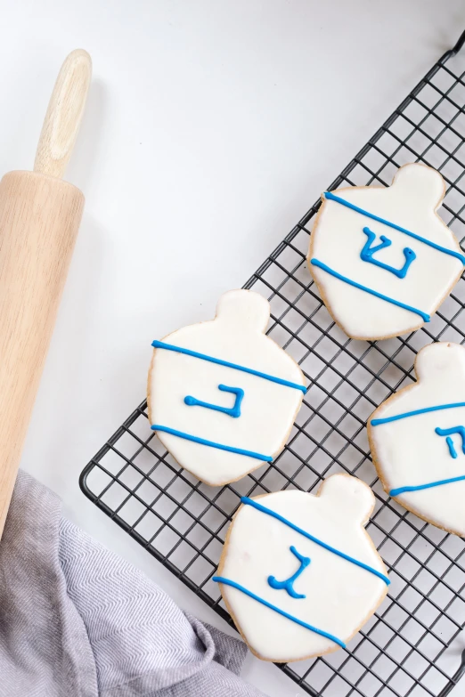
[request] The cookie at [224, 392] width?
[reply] Approx. 2.9 inches
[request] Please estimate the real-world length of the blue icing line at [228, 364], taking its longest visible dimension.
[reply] Approx. 3.1 inches
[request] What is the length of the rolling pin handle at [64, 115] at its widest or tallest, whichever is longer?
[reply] Approx. 2.5 inches
